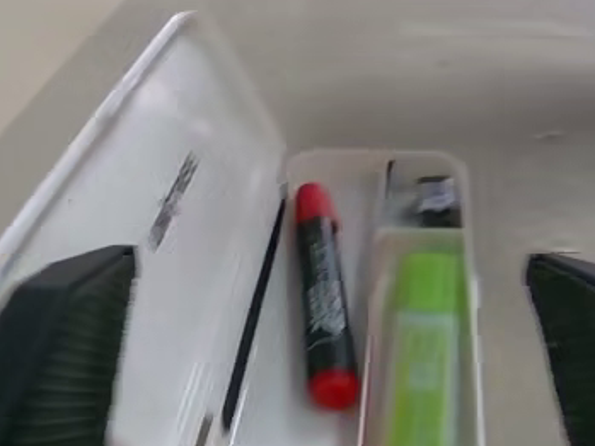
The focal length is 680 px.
greater camera distance (the red marker seen at (324, 297), the spot at (29, 92)): the spot at (29, 92)
farther from camera (the spot at (294, 215) vs the spot at (321, 334)): the spot at (294, 215)
farther one between the spot at (256, 208) and the spot at (196, 383): the spot at (256, 208)
direct distance the spot at (413, 276)–the spot at (256, 208): 2.9 inches
which nearer the spot at (413, 276) vs the spot at (485, 240): the spot at (413, 276)
Euclidean the spot at (294, 215)–the red marker seen at (324, 297): 2.4 inches
